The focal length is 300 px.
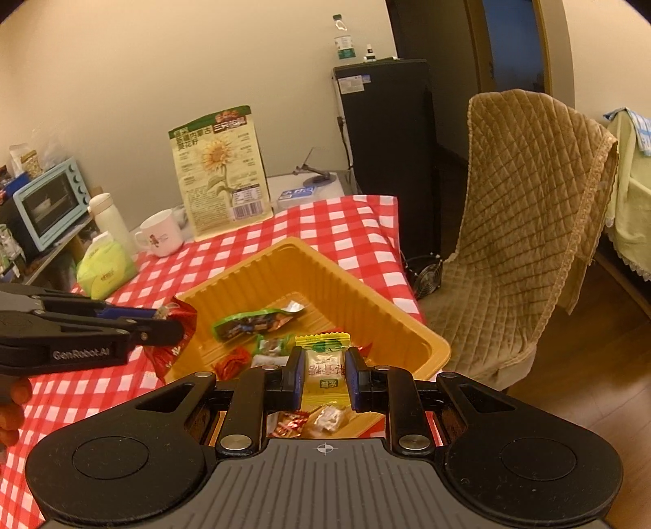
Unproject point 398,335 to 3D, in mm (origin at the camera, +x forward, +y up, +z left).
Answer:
(253, -47, -63)

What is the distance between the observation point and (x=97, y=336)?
0.118 meters

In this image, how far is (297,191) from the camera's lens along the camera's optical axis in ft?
2.134

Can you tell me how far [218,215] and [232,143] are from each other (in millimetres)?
157

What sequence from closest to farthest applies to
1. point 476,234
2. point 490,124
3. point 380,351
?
point 380,351 < point 490,124 < point 476,234

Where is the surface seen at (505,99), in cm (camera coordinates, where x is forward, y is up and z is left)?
(51.3, 41.4, -41.3)

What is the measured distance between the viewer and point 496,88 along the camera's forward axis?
1.840m

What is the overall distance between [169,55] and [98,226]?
855 mm

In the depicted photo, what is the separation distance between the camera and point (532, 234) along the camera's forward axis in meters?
0.557

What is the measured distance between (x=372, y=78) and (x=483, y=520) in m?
0.989

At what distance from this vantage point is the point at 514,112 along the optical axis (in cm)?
50.2

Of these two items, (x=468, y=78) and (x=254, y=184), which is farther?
(x=468, y=78)

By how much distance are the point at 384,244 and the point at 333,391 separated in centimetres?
36.7

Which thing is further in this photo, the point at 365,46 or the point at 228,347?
the point at 365,46

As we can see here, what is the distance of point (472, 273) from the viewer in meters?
0.832

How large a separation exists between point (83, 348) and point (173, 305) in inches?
3.64

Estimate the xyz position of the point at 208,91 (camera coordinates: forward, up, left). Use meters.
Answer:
(1.006, 0.779, 0.477)

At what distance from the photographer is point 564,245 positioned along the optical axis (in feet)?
1.478

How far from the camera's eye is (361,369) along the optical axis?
0.344ft

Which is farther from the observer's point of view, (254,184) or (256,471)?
(254,184)

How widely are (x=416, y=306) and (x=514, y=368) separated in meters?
0.496

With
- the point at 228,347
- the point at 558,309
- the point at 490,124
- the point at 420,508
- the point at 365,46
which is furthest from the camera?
the point at 558,309

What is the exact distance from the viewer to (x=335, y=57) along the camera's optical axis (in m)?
0.955
